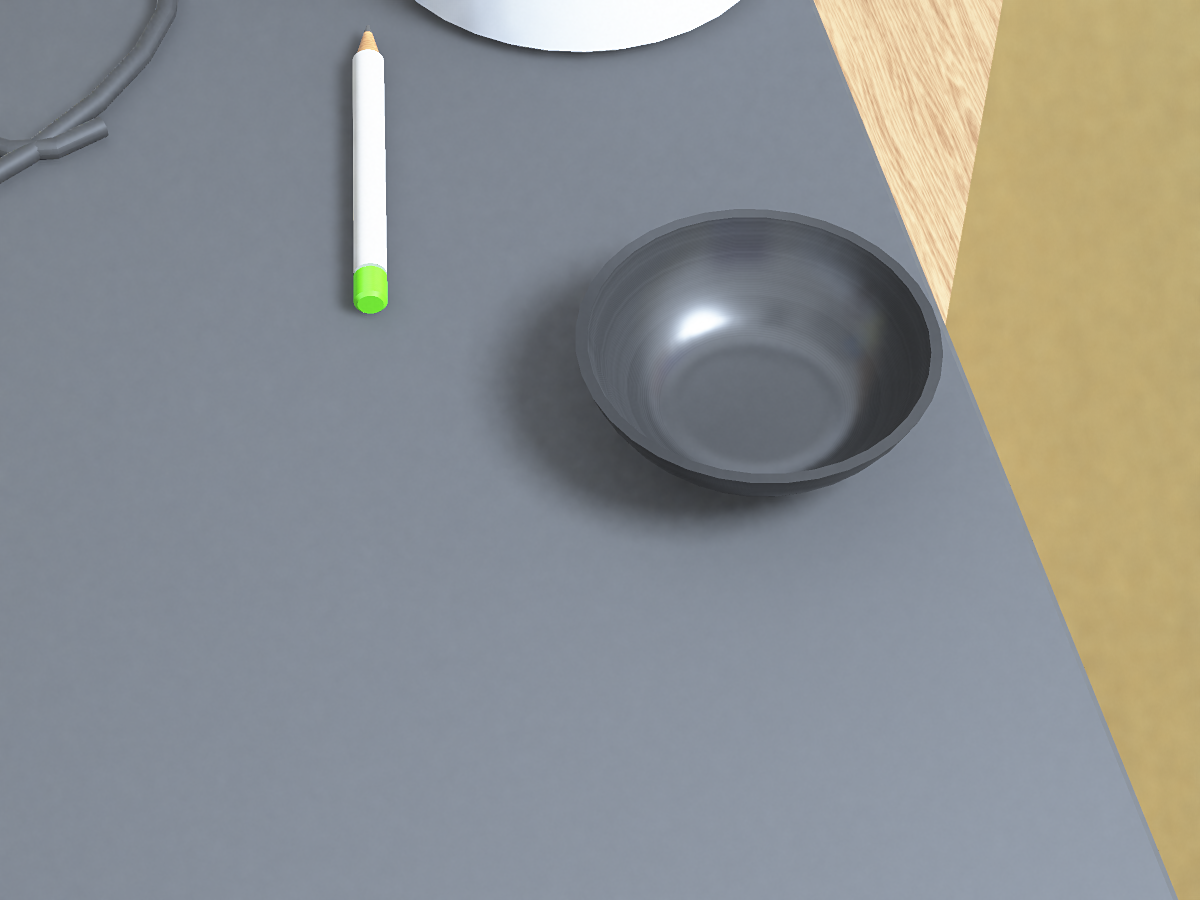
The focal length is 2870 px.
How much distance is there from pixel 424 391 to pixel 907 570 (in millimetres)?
135

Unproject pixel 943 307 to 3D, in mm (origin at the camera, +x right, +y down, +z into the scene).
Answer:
(239, -99, 1999)

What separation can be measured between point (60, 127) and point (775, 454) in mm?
226

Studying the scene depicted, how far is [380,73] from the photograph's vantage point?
81.7 cm

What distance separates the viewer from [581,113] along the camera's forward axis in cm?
81.9

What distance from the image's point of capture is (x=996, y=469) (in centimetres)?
73.8

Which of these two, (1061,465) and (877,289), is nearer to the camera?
(877,289)

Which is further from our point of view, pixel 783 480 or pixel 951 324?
pixel 951 324

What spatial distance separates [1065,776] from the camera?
0.68m

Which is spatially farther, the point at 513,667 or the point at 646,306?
the point at 646,306

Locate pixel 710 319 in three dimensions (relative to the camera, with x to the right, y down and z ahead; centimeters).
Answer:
(2.9, -3.5, 76.0)

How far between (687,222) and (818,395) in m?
0.06

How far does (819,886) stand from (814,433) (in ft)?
0.43

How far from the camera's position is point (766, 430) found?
740 millimetres

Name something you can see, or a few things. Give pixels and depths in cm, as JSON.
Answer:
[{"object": "bowl", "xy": [758, 350], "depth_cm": 75.7}]

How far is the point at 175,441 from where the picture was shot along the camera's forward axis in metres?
0.74

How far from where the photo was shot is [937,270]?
79.59 inches

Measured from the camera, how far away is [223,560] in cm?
71.3
